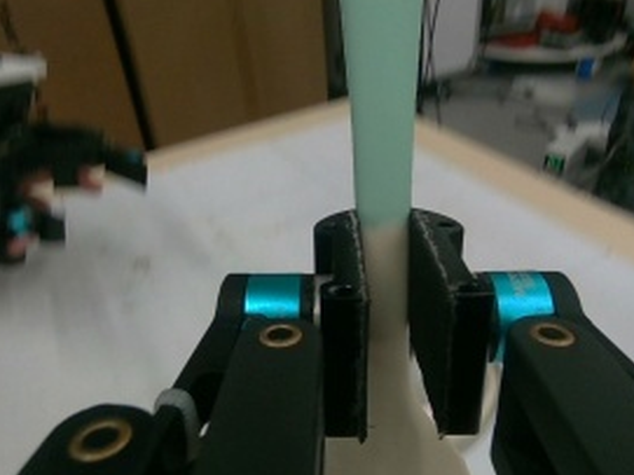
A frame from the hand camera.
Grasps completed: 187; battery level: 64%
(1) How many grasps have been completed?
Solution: 187 grasps have been completed.
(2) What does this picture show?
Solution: It shows a black gripper pinching a pale green and cream object above a white surface.
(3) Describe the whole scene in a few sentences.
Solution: A black robotic gripper with shiny blue parts is holding an upright object that is pale green at the top and cream-coloured below. Behind it is a white surface with a light wood-coloured edge, and another dark robotic gripper is blurred at the left. Further back there are brown panels and a cluttered floor area.
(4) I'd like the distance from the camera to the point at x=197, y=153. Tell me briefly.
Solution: I'd say 0.66 m.
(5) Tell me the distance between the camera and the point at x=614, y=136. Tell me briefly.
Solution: 1.57 m, roughly.
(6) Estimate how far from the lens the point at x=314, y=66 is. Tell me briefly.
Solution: Somewhere near 2.22 m.
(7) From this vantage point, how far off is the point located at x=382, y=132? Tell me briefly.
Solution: Depth: 0.09 m.
